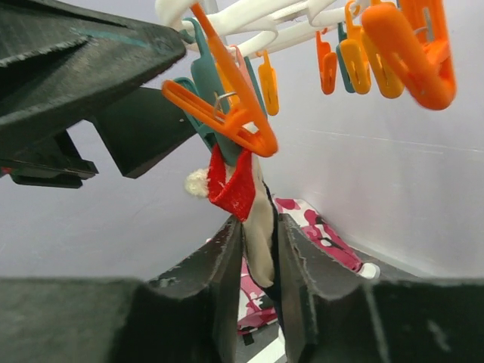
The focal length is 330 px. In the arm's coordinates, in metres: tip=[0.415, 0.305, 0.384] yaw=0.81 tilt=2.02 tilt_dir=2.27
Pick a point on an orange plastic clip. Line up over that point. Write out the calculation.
Orange plastic clip: pixel (226, 124)
Going straight down, the gripper lands at: (260, 219)
Gap right in the picture ≈ -0.002 m
Gap up in the picture ≈ -0.008 m, after correcting for the viewing angle (in raw pixels, the point is above the landing spot)
Picture right, in the arm's axes = (cos(yaw), sin(yaw)) = (cos(0.81), sin(0.81)) = (0.689, 0.724)
Picture up, in the arm's axes = (-sin(yaw), cos(yaw)) = (-0.724, 0.689)
Move = gap right * picture right + gap up * picture up = -0.002 * (0.689, 0.724) + (-0.008) * (-0.724, 0.689) = (0.004, -0.007) m
Goal = tip + move = (0.415, 0.305) + (0.004, -0.007) = (0.419, 0.298) m
Distance to move = sqrt(0.004^2 + (-0.007)^2) = 0.008 m
Already lined up (within 0.02 m)? 0.008 < 0.02, so yes
